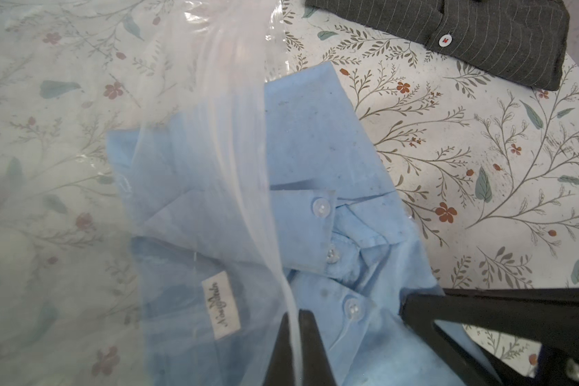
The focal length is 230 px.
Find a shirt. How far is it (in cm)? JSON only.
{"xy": [503, 28], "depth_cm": 25.3}
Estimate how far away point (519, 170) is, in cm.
23.0
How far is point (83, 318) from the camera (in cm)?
15.4
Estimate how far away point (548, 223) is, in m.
0.218
